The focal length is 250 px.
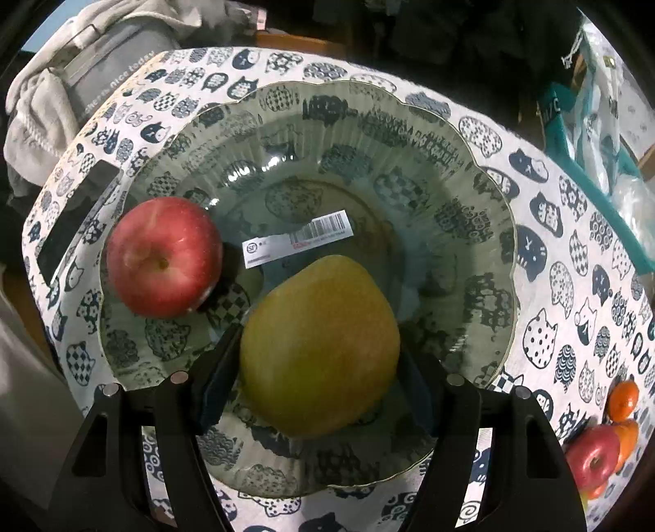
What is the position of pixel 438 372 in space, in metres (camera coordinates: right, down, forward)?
(0.042, 0.037, 0.075)

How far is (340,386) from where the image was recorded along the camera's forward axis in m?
0.075

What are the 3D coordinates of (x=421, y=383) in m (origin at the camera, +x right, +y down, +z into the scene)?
(0.034, 0.039, 0.072)

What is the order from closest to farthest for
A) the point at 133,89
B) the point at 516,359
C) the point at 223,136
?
the point at 516,359
the point at 223,136
the point at 133,89

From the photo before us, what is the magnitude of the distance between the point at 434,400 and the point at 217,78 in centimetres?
33.8

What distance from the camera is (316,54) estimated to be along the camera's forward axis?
19.5 centimetres

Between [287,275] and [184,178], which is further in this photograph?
[184,178]

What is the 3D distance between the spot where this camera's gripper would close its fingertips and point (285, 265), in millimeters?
51

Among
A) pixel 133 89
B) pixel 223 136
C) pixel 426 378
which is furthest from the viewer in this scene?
pixel 133 89

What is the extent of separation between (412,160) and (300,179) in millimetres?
82

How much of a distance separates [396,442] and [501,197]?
0.139 metres

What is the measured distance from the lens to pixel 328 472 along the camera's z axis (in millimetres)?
110

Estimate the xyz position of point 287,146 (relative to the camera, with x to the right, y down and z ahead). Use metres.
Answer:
(-0.024, -0.097, 0.190)

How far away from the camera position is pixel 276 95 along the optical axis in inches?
6.45

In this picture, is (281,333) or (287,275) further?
(287,275)

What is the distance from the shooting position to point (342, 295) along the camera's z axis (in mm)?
90

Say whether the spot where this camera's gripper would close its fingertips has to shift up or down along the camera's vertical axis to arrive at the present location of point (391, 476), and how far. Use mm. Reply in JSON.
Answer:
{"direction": "down", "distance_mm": 79}

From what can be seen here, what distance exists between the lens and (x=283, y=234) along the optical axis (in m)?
0.166

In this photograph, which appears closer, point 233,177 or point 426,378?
point 426,378

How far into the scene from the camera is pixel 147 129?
0.215 m

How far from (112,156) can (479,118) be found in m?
0.396

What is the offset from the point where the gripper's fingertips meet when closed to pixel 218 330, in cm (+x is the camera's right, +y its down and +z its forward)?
(-6.5, 0.6, 2.3)

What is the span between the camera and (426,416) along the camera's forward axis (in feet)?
0.205

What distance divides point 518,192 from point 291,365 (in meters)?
0.192

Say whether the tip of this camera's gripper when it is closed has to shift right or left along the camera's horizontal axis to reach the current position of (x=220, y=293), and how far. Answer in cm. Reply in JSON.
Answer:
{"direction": "left", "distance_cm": 6.6}

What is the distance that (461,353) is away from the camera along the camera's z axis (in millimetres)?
116

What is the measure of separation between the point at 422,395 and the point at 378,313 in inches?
1.35
